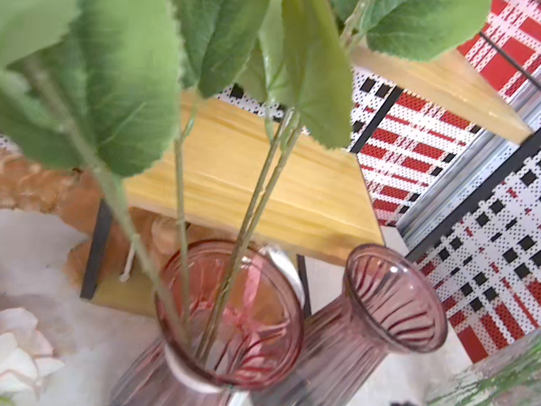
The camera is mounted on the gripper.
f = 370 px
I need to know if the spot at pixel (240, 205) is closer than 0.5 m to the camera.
yes
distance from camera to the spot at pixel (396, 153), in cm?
~70.6 cm
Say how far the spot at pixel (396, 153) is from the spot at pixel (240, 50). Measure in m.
~0.585 m
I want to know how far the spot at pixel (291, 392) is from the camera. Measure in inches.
~14.3 in
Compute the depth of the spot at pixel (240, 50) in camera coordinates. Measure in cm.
~17.7 cm
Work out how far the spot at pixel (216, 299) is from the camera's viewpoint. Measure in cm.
~25.4 cm
